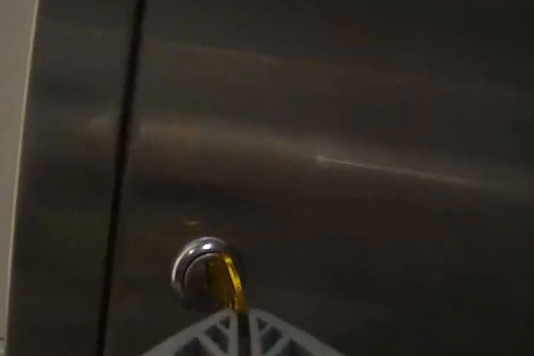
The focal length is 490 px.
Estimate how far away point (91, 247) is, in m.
0.130
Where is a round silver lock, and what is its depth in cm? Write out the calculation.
Pixel: (197, 269)
Edges: (193, 308), (208, 236)
Apparent size = √((208 - 193)² + (308 - 236)²) = 74 px
Physical size ≈ 2.1 cm
Depth = focal length · physical size / apparent size = 490 · 2.1 / 74 = 13.9 cm
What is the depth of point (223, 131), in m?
0.135
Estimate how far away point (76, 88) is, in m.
0.123
